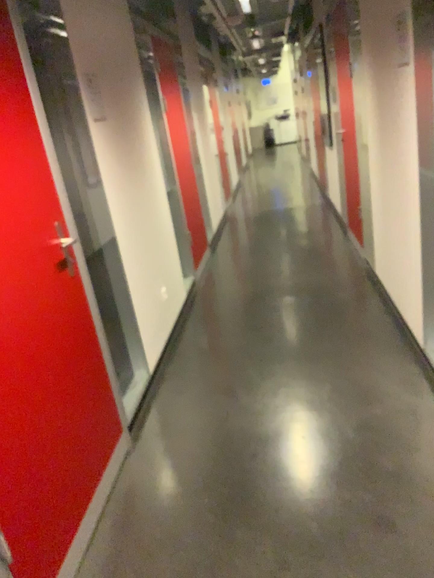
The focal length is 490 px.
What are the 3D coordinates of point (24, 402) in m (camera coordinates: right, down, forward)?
(-0.61, 0.38, 1.55)

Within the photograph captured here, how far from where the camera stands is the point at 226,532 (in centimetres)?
176

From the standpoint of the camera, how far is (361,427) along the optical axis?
2.19 meters

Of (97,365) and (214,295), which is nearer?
(97,365)

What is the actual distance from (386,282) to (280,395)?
41.1 inches

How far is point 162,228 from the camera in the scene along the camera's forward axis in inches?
138

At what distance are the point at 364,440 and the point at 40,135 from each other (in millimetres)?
1811

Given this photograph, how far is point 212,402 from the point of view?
2.58 meters

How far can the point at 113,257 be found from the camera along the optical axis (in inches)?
103

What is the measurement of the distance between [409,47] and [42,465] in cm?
222

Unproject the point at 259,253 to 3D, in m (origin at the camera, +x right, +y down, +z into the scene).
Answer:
(0.45, -0.30, 4.95)

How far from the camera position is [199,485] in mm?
2020

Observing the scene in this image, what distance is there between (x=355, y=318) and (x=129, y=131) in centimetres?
188

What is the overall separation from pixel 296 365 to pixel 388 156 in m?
1.27

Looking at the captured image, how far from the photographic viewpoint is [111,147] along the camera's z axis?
2635mm

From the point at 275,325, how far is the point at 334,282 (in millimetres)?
842

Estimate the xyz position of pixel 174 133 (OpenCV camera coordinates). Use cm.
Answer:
(-36, -130, 425)

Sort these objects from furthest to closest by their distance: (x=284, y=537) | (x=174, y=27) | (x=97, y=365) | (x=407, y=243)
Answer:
(x=174, y=27), (x=407, y=243), (x=97, y=365), (x=284, y=537)

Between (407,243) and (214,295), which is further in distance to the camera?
(214,295)

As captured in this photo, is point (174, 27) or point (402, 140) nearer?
point (402, 140)

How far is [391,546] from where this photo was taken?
5.29ft

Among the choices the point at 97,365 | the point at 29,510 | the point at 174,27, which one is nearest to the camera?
the point at 29,510

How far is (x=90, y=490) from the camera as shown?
6.27 feet
